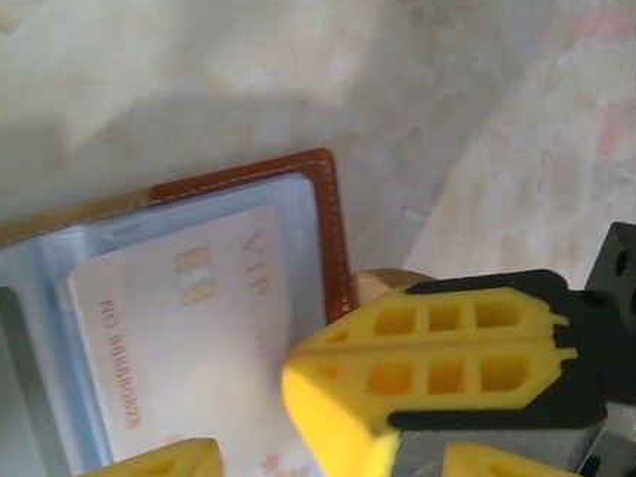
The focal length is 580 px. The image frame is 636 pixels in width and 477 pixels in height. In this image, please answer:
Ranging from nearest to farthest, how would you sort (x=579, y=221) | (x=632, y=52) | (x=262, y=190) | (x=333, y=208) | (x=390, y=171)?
(x=262, y=190), (x=333, y=208), (x=390, y=171), (x=579, y=221), (x=632, y=52)

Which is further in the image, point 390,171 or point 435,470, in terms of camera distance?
point 390,171

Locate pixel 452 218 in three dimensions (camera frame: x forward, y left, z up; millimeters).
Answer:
(225, -52, 8)

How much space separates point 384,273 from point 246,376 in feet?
0.191

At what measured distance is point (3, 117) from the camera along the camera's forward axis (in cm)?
10.4

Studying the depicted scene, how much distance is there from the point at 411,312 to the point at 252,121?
6.2cm

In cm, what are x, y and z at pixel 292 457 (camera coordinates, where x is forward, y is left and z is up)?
(15.2, 0.7, -5.8)

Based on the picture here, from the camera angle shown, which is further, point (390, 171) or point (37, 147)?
point (390, 171)

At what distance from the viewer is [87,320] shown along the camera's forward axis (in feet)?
0.351

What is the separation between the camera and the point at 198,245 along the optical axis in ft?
0.408

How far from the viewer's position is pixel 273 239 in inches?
5.56

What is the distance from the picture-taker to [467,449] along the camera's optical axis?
0.277 ft

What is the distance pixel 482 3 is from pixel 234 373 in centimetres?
17.5

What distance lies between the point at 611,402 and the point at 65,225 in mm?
107

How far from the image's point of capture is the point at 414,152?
202mm

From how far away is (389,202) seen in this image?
19.3 cm

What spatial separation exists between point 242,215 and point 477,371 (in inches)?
2.45

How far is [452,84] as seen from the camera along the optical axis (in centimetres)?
21.6

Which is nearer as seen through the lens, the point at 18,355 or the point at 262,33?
the point at 18,355

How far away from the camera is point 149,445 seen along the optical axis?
119 mm

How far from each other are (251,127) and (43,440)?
0.275ft

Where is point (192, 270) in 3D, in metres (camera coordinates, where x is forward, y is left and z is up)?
(0.124, 0.027, -0.007)

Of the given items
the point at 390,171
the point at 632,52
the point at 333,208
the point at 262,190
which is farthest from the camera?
the point at 632,52
